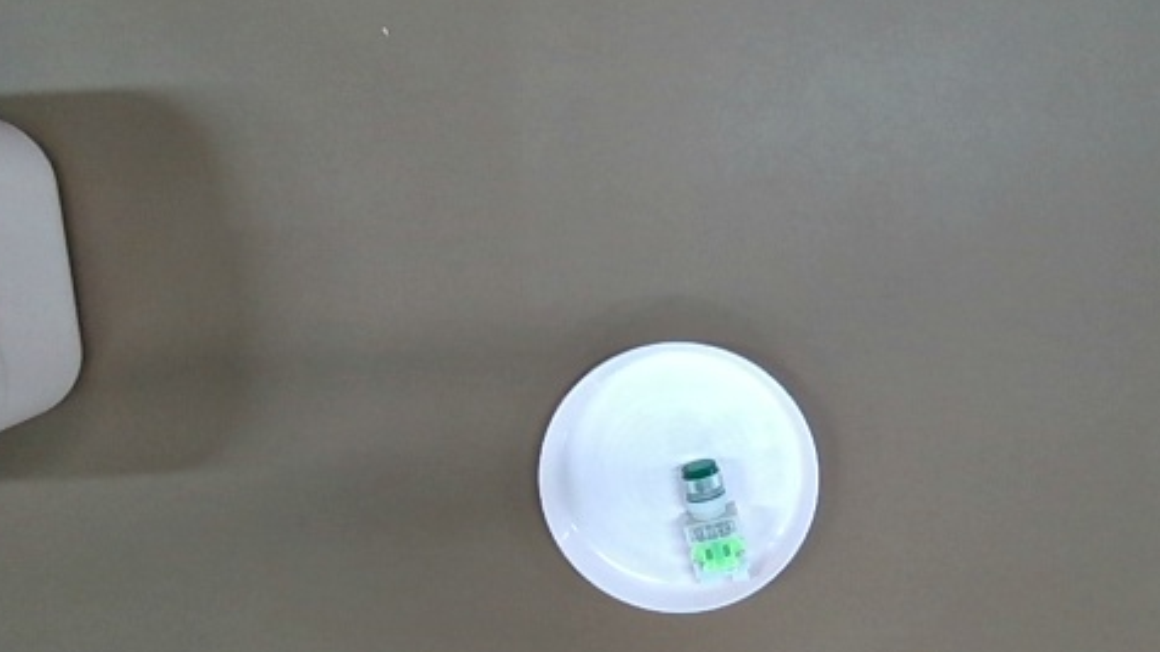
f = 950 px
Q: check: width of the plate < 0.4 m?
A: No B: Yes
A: B: Yes
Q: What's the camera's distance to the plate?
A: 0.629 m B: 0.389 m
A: A: 0.629 m
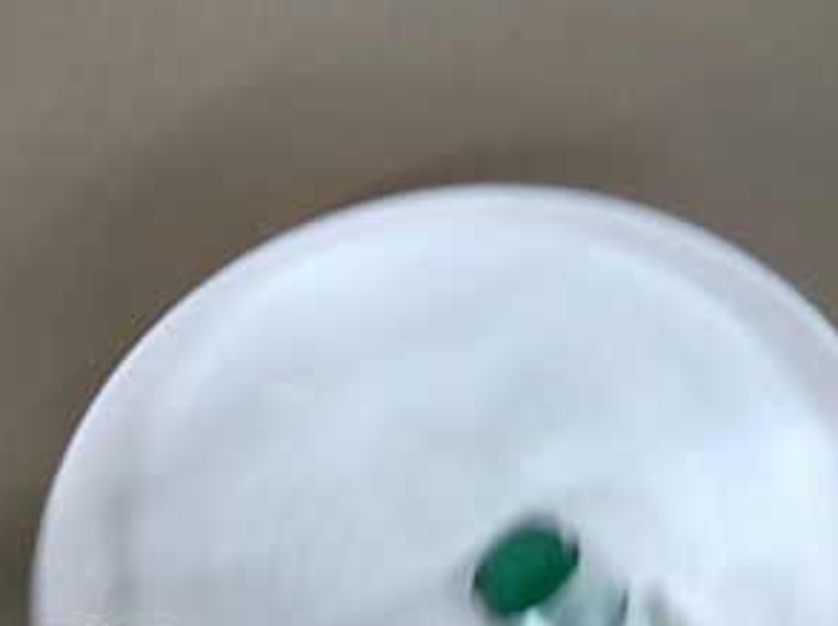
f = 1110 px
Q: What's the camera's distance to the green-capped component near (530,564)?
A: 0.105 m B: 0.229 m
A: B: 0.229 m
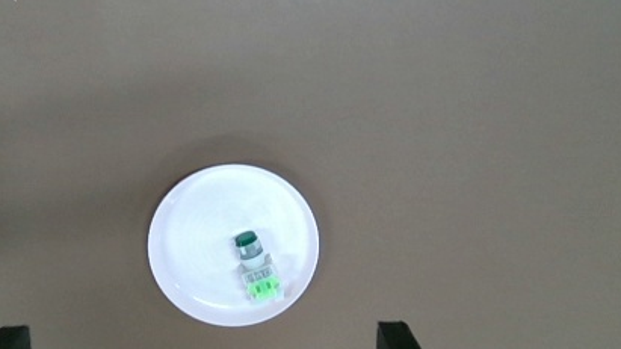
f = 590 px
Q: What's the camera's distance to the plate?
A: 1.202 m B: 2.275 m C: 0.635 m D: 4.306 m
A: C: 0.635 m
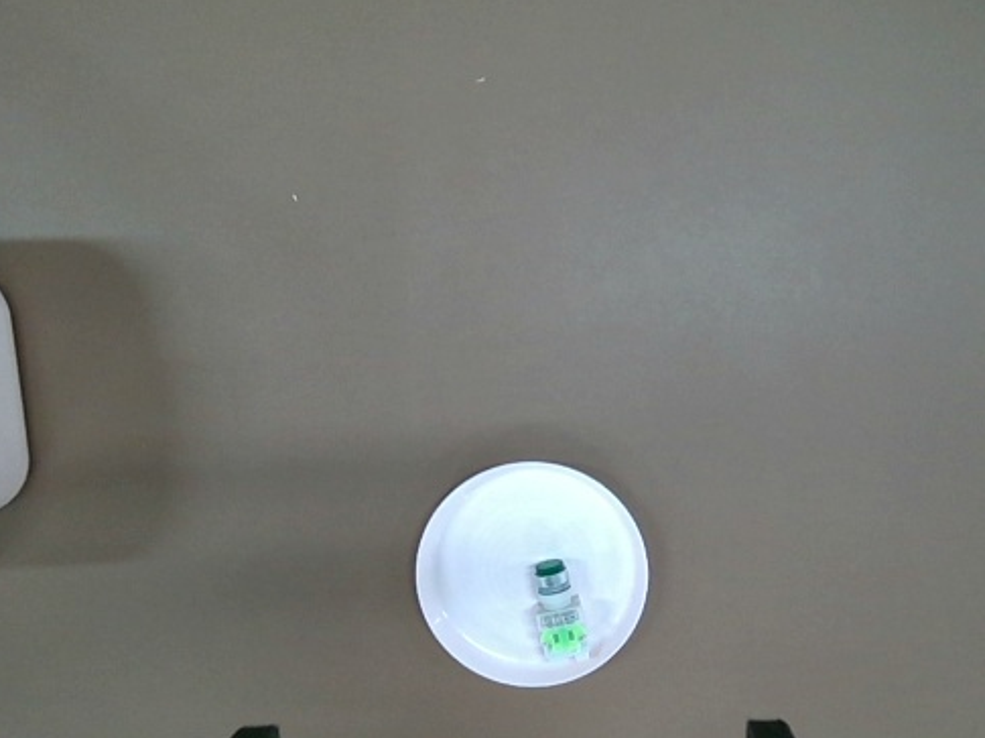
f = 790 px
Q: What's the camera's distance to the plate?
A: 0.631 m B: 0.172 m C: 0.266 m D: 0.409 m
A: A: 0.631 m
